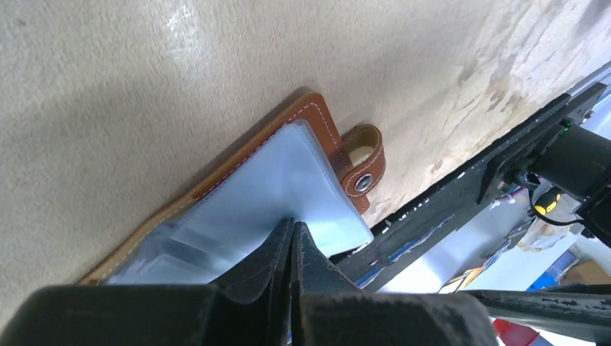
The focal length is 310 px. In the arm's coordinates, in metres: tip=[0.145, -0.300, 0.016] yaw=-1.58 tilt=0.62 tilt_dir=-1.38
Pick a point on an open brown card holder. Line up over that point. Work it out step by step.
Open brown card holder: at (288, 179)
Spot straight below the gripper: (284, 215)
Gap right in the image ≈ 0.000 m
Gap up in the image ≈ 0.029 m
Image right, in the arm's axes = (cos(yaw), sin(yaw)) = (cos(-1.58), sin(-1.58)) = (-0.009, -1.000)
Image up, in the arm's axes = (-sin(yaw), cos(yaw)) = (1.000, -0.009)
Move = gap right * image right + gap up * image up = 0.000 * (-0.009, -1.000) + 0.029 * (1.000, -0.009) = (0.029, 0.000) m
Goal = tip + move = (0.145, -0.300) + (0.029, 0.000) = (0.174, -0.300) m
Length of the move = sqrt(0.029^2 + 0.000^2) = 0.029 m
Lined up to begin with (within 0.02 m)? 0.029 >= 0.02, so no
